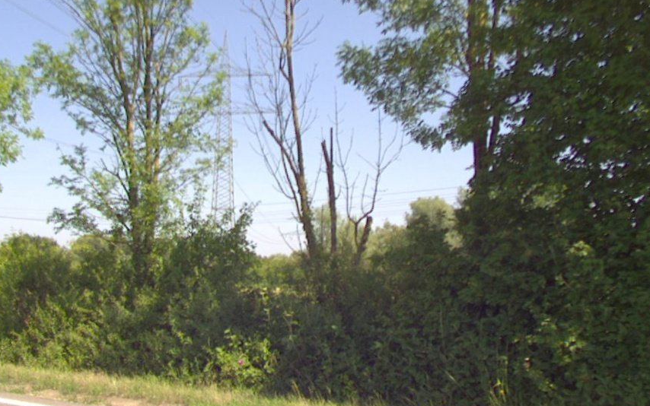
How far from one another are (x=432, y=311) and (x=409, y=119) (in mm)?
2764

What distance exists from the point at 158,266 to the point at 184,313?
3.97 feet

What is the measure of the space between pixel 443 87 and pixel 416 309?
95.3 inches

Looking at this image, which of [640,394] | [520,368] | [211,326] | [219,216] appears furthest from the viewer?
[219,216]

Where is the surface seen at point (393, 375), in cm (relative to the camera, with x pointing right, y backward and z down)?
(68, -771, 169)

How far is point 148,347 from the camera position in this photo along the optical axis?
10.2 meters

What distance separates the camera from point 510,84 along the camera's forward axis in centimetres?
760

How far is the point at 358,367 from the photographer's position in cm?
809

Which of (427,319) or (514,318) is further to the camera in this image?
(427,319)

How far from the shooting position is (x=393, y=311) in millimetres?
8503

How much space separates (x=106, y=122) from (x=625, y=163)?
7.54 metres

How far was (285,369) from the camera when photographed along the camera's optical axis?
893 cm

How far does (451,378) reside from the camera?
7.37 metres

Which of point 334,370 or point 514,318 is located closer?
point 514,318

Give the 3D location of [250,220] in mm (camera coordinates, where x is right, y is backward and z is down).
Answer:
(-1153, -11471, 259)

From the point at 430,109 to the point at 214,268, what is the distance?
11.6 feet

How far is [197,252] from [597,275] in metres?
6.31

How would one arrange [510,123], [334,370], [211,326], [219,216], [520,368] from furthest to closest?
[219,216]
[211,326]
[334,370]
[510,123]
[520,368]

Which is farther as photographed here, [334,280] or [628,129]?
[334,280]

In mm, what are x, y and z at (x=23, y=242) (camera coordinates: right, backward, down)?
(-5633, -13668, 698)

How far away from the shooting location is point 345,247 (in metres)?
10.6

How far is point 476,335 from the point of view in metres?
7.54

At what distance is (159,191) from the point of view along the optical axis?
34.8 ft
